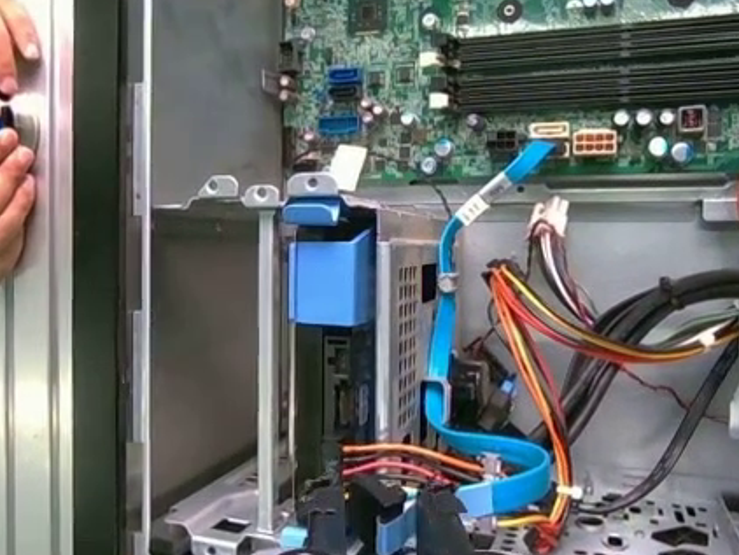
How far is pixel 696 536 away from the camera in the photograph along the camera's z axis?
293 millimetres

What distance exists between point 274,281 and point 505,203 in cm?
16.1

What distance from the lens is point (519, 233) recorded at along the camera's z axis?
350 millimetres

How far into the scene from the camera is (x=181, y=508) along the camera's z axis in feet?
0.833

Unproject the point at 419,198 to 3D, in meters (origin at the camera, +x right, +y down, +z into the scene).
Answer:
(0.025, -0.041, 0.359)

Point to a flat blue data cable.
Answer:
(445, 349)

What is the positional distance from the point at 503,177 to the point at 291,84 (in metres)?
0.135

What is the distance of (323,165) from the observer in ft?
1.199

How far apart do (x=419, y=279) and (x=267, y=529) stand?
10.7 cm

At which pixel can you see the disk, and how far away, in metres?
[344,384], 0.224 metres

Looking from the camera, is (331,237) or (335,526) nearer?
(335,526)

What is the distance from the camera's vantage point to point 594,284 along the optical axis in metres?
0.339

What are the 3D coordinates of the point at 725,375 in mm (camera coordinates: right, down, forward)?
(159, 44, 319)

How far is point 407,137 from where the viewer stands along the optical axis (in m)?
0.353

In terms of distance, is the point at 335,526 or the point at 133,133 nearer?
the point at 335,526

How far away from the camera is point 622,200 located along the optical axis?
0.333 metres

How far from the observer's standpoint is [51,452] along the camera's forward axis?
455 millimetres

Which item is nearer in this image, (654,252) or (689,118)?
(689,118)

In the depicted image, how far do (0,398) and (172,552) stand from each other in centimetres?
30.4
